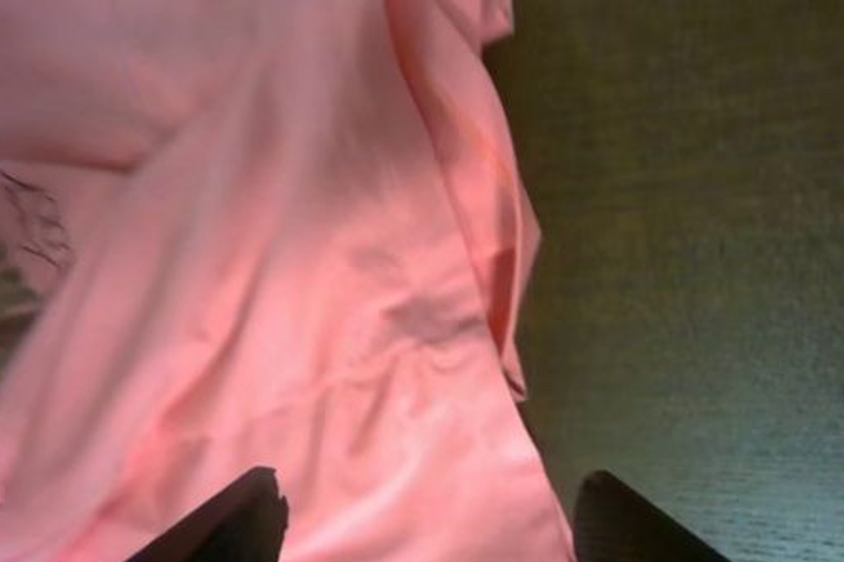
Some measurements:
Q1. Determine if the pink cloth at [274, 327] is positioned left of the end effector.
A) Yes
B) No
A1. A

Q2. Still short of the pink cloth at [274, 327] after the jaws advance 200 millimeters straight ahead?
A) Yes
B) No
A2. B

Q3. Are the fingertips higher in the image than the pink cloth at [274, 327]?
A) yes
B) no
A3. B

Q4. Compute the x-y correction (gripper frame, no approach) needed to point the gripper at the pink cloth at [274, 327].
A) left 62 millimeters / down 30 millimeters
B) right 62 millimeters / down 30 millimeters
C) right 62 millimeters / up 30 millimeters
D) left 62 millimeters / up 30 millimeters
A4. A

